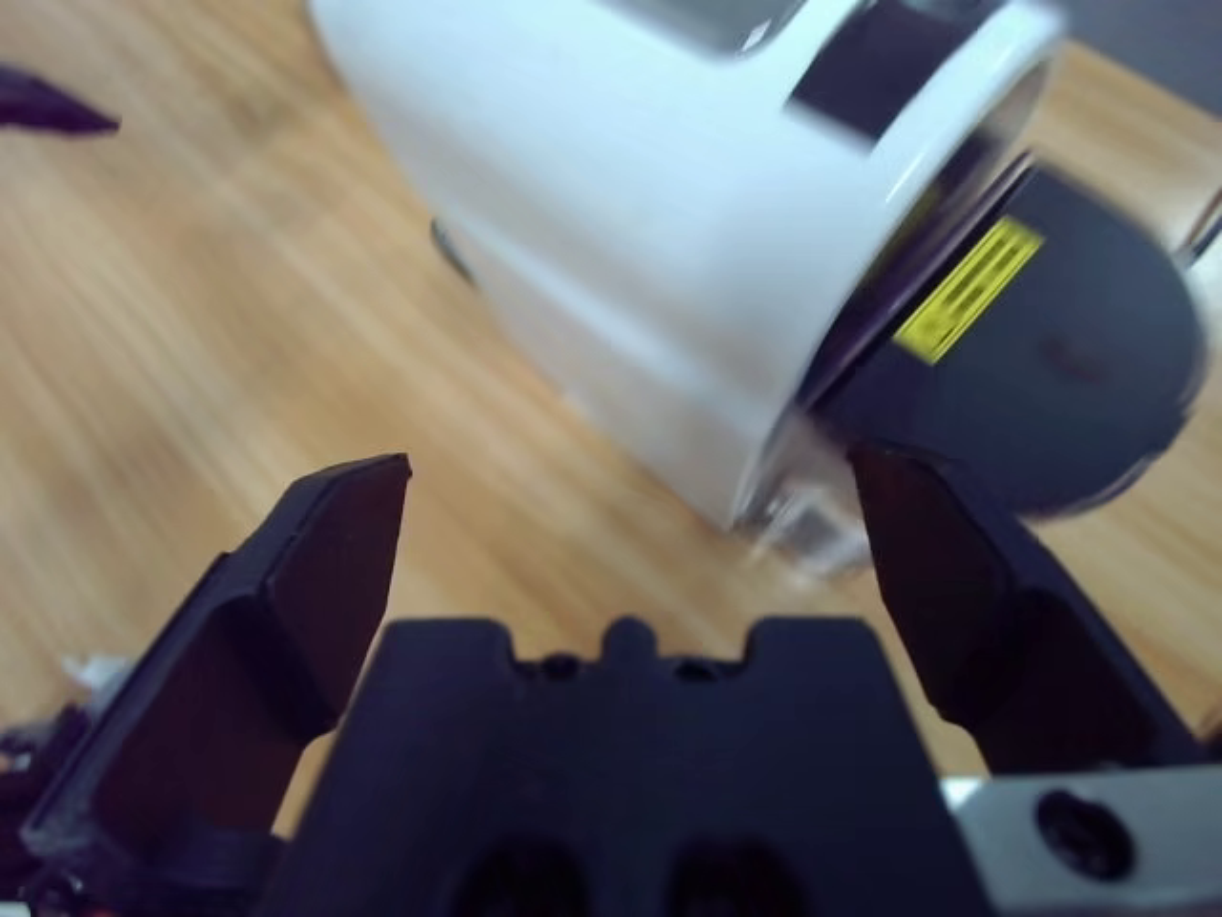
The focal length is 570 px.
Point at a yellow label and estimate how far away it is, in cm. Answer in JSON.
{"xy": [972, 287], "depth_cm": 14.5}
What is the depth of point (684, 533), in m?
0.306
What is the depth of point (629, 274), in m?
0.152
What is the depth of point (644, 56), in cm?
11.8
